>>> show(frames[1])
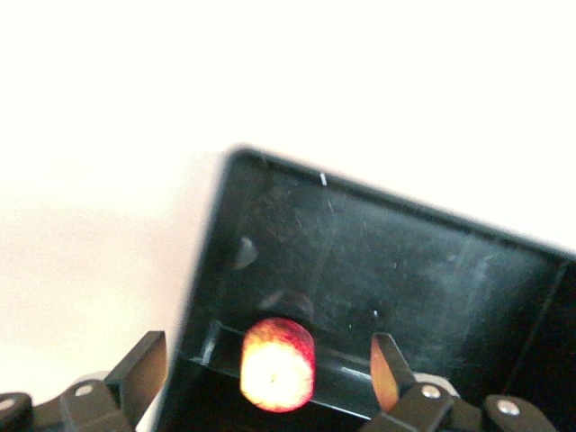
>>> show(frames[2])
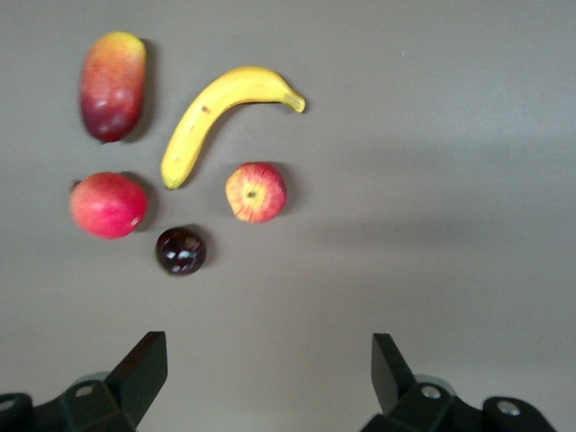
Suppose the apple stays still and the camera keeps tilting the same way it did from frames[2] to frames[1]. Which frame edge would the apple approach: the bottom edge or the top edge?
The bottom edge
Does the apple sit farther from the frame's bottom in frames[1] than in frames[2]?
No
